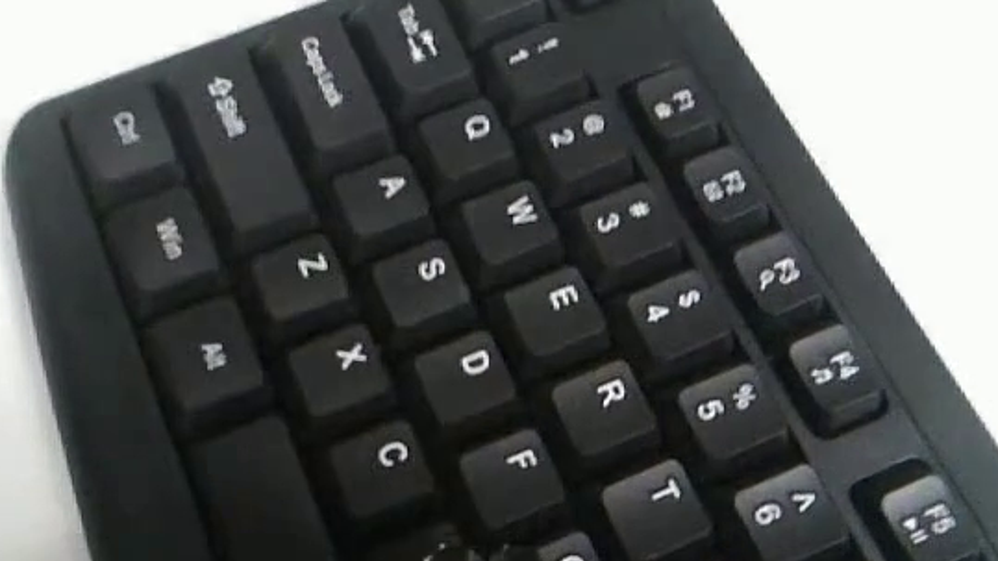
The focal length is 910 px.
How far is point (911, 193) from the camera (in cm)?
18.3
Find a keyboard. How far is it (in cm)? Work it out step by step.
Location: (397, 278)
Edges: (65, 444), (993, 444)
Size in the image = 993 - 65 = 928 px
Physical size ≈ 15.7 cm
Distance = focal length × physical size / size in the image = 910 × 15.7 / 928 = 15.4 cm
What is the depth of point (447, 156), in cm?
16.8
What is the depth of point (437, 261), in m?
0.161
